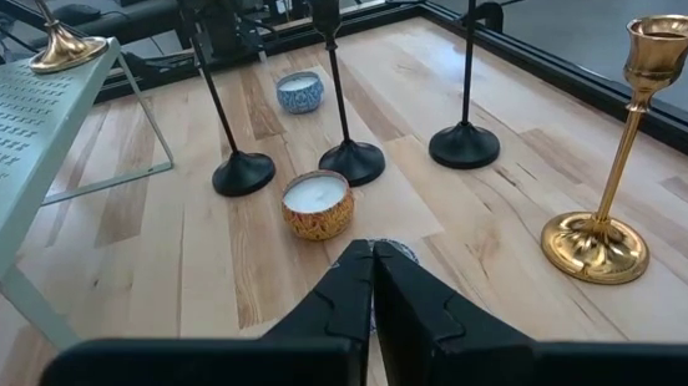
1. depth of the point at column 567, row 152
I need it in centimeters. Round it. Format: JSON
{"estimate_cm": 38}
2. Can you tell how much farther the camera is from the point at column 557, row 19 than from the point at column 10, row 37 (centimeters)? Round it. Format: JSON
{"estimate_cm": 211}
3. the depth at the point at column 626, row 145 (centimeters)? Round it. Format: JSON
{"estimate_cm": 24}
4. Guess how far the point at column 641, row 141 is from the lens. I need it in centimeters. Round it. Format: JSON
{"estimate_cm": 38}
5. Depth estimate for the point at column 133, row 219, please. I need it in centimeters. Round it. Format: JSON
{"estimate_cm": 41}
